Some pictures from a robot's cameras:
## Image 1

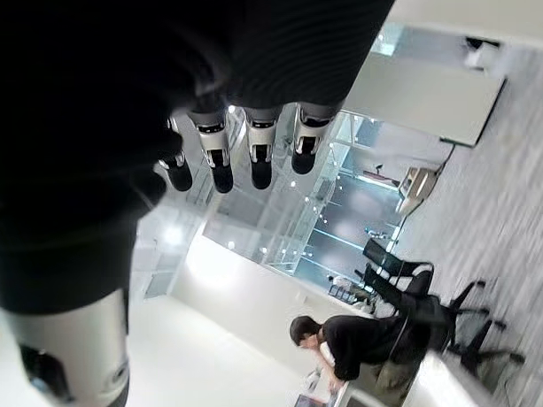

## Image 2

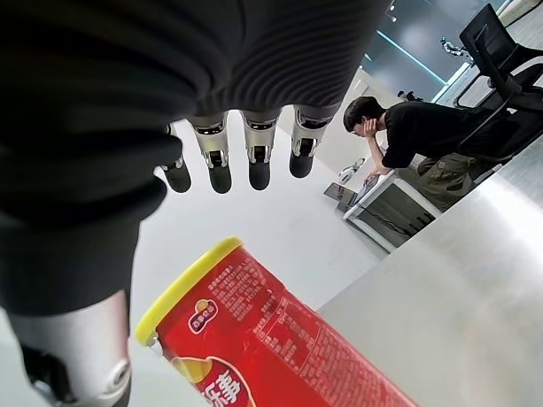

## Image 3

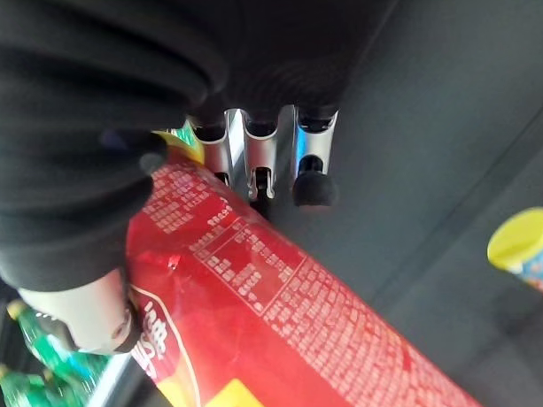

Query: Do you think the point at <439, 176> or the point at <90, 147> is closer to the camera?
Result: the point at <90, 147>
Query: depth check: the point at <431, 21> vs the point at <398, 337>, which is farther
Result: the point at <431, 21>
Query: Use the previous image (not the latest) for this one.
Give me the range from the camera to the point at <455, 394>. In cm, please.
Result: roughly 22.1 centimetres
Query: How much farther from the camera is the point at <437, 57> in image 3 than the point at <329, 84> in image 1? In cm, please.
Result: 33.4 centimetres
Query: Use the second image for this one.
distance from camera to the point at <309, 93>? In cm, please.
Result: roughly 8.7 centimetres
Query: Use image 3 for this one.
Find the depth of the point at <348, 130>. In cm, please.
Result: roughly 47.0 centimetres
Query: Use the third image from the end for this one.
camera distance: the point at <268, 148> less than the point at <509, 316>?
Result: yes
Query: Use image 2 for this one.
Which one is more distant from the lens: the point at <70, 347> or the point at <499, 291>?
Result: the point at <499, 291>
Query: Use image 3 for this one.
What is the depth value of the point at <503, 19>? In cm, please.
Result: roughly 38.2 centimetres
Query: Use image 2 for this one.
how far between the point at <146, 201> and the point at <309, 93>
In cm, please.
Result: roughly 5.7 centimetres
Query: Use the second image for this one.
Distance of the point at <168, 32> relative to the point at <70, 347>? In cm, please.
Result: roughly 6.5 centimetres
